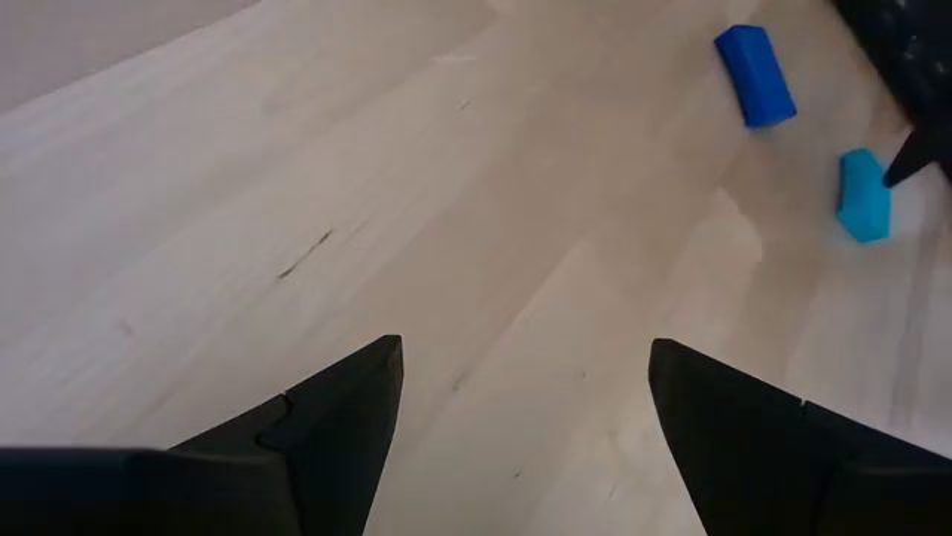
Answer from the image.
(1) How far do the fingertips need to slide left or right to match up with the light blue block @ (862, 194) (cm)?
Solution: right 26.1 centimetres
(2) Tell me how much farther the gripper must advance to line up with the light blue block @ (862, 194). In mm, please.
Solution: about 243 millimetres
